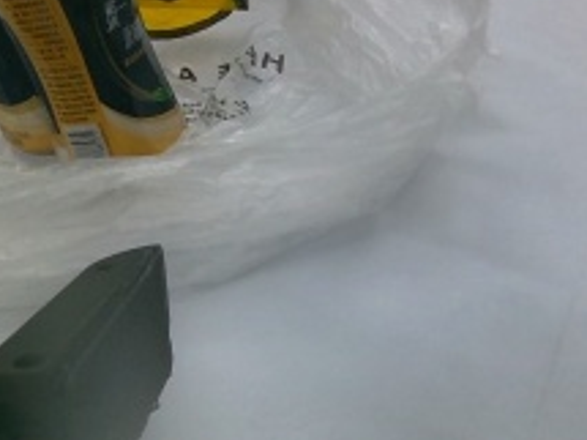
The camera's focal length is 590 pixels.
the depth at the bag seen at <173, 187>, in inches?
10.1
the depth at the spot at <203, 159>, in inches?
10.2
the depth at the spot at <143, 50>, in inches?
9.9
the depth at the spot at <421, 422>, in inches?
7.0
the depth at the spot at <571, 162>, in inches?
10.3
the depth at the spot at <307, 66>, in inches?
13.0
